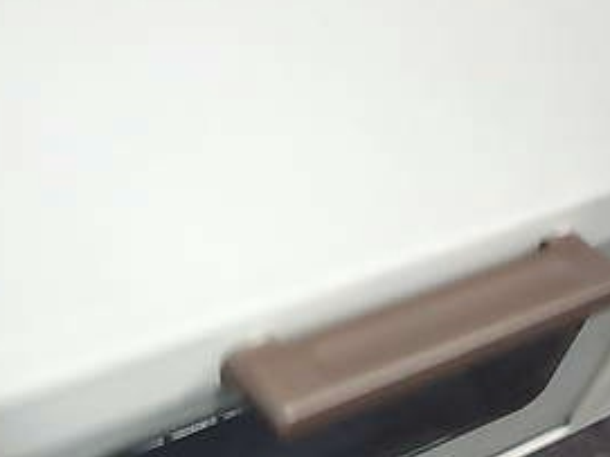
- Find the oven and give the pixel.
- x=230, y=131
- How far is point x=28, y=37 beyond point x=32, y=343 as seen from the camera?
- about 9.6 centimeters
